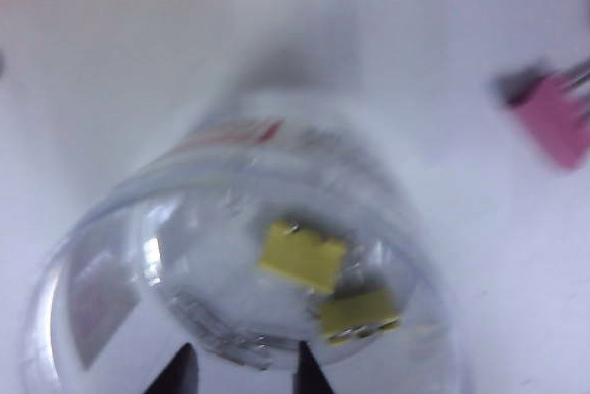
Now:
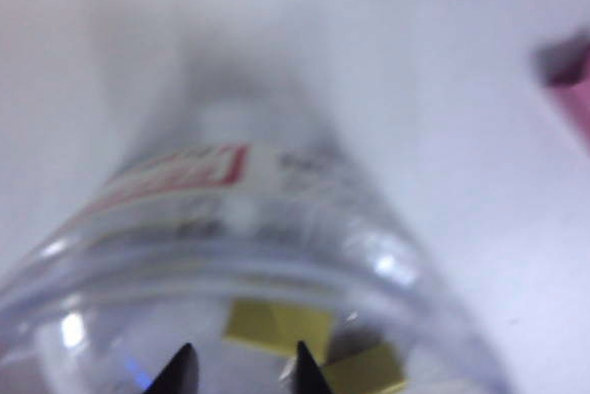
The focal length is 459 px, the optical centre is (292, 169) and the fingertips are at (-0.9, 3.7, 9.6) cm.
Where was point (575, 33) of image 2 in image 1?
[526, 68]
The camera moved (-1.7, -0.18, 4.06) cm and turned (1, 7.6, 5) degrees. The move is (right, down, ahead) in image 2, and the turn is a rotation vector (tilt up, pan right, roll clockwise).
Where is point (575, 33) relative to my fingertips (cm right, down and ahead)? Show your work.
Same point in image 1: (526, 68)
Lens distortion: small
Corrected for the turn = (526, 68) rotated by (-1, -7.6, -5) degrees = (445, 65)
Disparity in x = 445 - 575 = -130 px
Pixels from centre = 445 - 292 = 153 px
Depth = (focal length × move right - pixels from centre × move ahead) / disparity = (459 × (-1.7) - 153 × 4.06) / (-130) = (-780.3 - 621.18) / (-130) = -1401.48 / (-130) = 10.8 cm
Right of the camera = (x - centre x) × depth / focal length = (575 - 292) × 10.8 / 459 = 6.7 cm
Down from the camera = (y - centre y) × depth / focal length = (33 - 169) × 10.8 / 459 = -3.2 cm
Offset = (right, down, depth) - fingertips = (6.7, -3.2, 10.8) - (-0.9, 3.7, 9.6) = (7.6, -6.9, 1.2) cm
If I closed now, would that point be between the fingertips? no
